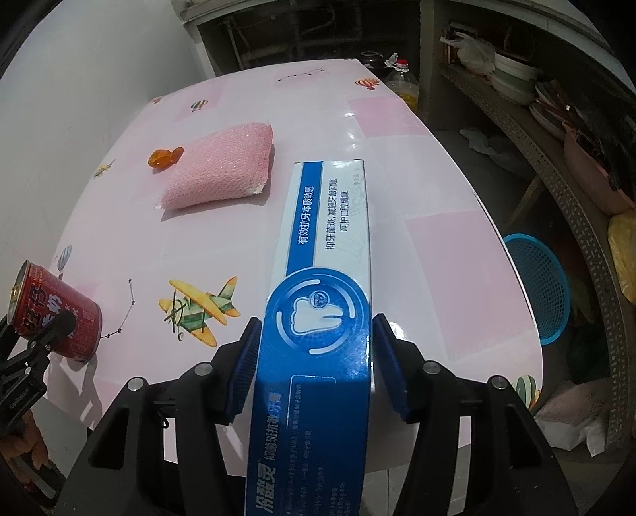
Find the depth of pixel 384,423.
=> Approx. 4.0 inches.
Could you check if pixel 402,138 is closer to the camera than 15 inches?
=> Yes.
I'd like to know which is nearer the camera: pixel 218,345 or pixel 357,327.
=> Pixel 357,327.
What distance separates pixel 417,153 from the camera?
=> Approx. 7.5 inches.
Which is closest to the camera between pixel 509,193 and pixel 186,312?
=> Pixel 186,312.
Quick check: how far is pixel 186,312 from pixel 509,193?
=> Approx. 41.9 inches.
